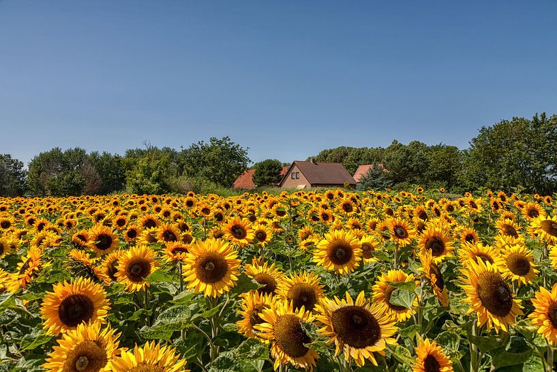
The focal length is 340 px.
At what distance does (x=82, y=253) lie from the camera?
306cm

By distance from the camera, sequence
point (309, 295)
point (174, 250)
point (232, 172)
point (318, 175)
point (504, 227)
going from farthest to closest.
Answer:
point (318, 175), point (232, 172), point (504, 227), point (174, 250), point (309, 295)

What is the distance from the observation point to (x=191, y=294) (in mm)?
2094

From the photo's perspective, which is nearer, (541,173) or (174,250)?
(174,250)

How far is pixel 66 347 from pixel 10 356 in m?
0.87

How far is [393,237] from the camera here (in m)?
3.78

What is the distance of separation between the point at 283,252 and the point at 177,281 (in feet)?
5.33

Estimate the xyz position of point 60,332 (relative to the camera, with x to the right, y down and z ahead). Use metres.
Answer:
(-1.29, 0.87, 1.99)

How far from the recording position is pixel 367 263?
132 inches

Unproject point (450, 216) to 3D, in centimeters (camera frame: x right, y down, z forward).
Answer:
(324, 58, 632)

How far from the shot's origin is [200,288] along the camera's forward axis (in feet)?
6.81

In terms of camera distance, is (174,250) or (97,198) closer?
(174,250)

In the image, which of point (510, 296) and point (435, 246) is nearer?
point (510, 296)

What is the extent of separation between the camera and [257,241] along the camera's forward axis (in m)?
4.06

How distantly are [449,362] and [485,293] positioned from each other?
17.0 inches

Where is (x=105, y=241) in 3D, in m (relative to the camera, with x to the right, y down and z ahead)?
(-2.06, 0.67, 4.00)

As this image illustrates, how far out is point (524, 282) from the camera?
7.94 feet

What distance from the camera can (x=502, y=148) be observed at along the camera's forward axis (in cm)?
4434

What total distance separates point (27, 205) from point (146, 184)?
16.0 meters

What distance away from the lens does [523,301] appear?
282 cm

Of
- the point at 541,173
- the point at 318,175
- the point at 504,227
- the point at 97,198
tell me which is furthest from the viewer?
the point at 318,175

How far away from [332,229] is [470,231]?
160cm

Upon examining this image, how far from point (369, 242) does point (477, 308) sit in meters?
1.78
